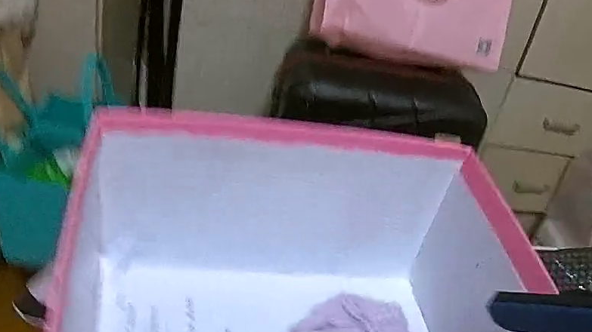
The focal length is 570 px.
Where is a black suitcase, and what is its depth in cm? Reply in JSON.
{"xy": [323, 84], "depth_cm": 86.5}
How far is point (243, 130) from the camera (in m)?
0.273
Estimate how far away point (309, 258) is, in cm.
34.2
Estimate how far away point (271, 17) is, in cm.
96.3
